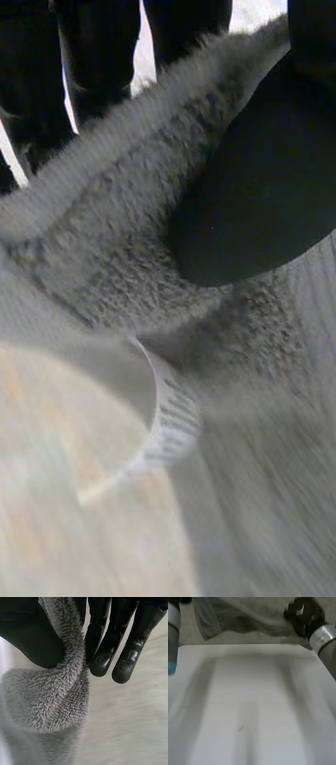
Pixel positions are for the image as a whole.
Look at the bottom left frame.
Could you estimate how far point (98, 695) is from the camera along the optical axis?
22.69 inches

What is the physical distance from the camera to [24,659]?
0.658 m

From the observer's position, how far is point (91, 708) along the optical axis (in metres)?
0.569

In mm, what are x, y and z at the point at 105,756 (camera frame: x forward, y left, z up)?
(524, -81, -287)

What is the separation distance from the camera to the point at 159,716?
529mm

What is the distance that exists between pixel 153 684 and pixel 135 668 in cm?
9.5

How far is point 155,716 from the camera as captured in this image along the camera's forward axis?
532 millimetres

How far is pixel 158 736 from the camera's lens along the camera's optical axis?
0.515 metres

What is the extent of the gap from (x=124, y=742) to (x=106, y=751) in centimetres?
7.7

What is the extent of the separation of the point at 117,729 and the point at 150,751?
0.138 metres

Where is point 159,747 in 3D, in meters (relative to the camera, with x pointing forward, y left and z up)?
(0.507, -0.274, -0.240)

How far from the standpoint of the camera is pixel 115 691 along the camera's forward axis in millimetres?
571

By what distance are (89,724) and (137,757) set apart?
0.207m

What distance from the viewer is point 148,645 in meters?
0.596

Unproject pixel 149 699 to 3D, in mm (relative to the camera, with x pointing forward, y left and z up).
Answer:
(547, -256, -72)

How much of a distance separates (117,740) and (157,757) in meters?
0.149

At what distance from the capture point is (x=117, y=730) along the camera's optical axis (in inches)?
21.20

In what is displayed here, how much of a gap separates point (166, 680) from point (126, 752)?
12.52 inches
